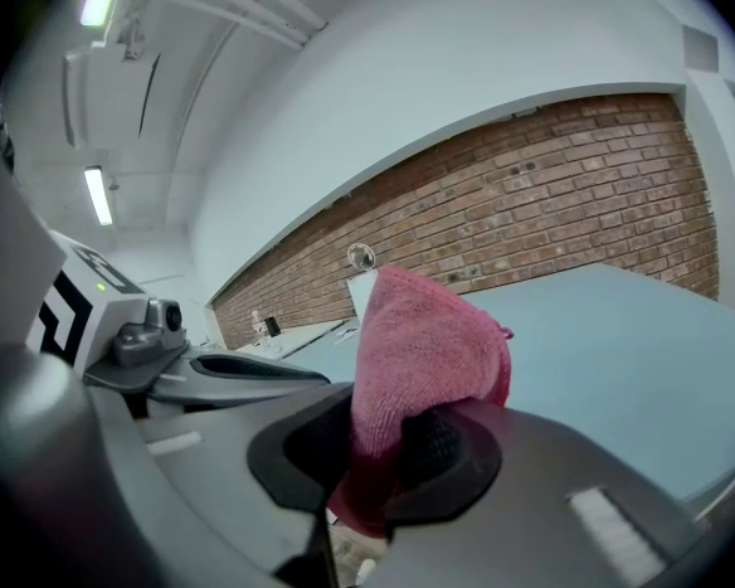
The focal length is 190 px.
Question: Which object lies further away from the lens, pixel (x=492, y=353) or pixel (x=228, y=286)?
Answer: pixel (x=228, y=286)

Question: Which is at less depth: the cloth at (x=427, y=338) or pixel (x=535, y=297)?
Answer: cloth at (x=427, y=338)

Question: How far apart are the cloth at (x=427, y=338) and pixel (x=535, y=297) in real space, point to point? Answer in centimeters.
Answer: 56.4

Question: How far from the camera would you say pixel (x=380, y=115) is? Answer in centimeters.
Answer: 63.6

Question: depth of pixel (x=496, y=294)
Answer in centimeters.
Answer: 60.0

